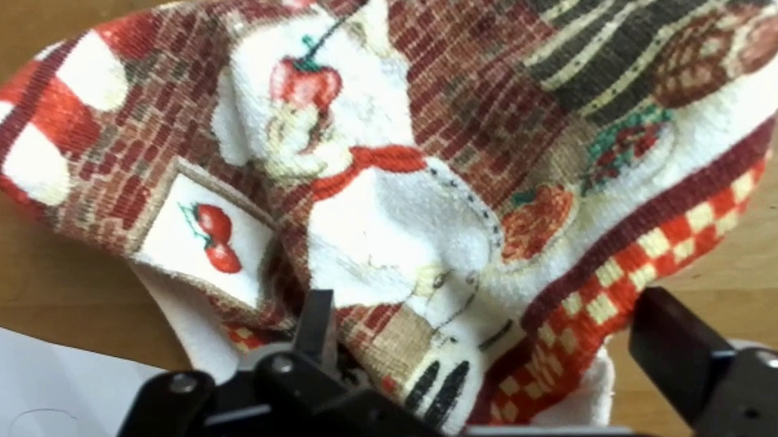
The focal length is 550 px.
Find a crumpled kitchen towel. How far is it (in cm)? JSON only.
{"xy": [364, 219], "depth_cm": 20.2}
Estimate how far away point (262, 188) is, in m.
0.22
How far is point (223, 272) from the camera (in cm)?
21.3
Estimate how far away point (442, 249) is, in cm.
20.3
